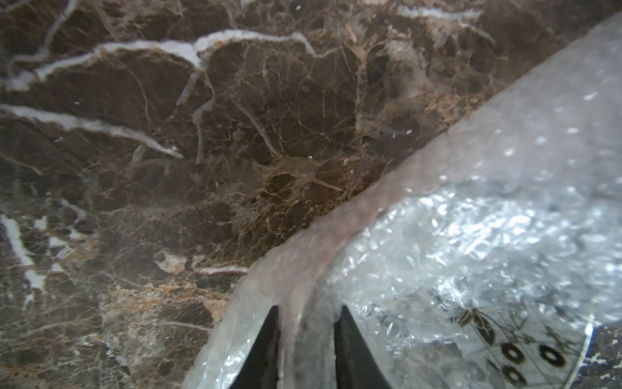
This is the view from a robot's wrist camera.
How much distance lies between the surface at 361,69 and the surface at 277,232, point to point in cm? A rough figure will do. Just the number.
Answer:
10
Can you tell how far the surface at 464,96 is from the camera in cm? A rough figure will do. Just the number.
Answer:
13
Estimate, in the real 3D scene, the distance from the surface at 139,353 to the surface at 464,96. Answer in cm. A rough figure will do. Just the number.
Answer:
24
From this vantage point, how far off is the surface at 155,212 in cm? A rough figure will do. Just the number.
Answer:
12
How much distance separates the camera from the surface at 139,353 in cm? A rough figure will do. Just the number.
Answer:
13
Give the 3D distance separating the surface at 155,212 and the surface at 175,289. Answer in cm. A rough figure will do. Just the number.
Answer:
4
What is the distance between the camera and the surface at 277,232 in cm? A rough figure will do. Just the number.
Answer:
13
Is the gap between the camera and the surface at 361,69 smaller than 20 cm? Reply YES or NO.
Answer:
YES
